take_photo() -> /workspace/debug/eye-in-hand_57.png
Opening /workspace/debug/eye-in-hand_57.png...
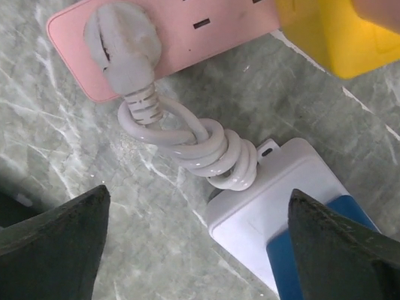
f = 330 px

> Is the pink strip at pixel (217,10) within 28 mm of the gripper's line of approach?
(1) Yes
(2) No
2
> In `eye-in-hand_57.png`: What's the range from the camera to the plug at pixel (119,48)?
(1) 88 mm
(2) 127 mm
2
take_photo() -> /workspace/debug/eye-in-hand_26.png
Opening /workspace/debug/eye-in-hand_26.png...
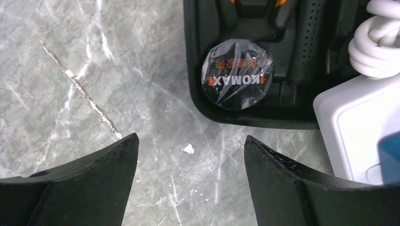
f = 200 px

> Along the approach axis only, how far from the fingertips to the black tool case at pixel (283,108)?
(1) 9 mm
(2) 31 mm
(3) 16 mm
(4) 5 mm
2
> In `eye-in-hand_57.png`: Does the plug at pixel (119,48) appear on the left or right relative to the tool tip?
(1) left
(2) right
1
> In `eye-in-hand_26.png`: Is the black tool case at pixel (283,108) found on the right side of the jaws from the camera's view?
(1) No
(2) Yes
2
